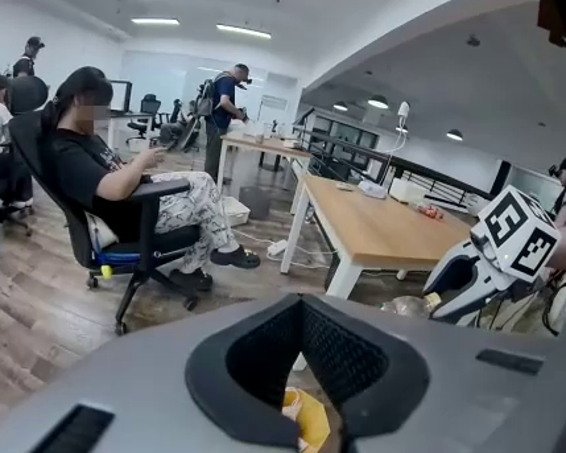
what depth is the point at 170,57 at 12.0 feet.
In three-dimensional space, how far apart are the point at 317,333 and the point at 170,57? 20.8 feet.
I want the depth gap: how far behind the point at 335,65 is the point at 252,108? 7.6 feet.
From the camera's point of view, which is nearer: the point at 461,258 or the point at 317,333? The point at 317,333.
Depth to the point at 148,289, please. 3.4 feet.
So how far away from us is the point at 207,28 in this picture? 11.1 feet.
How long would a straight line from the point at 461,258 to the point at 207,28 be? 20.5 feet.
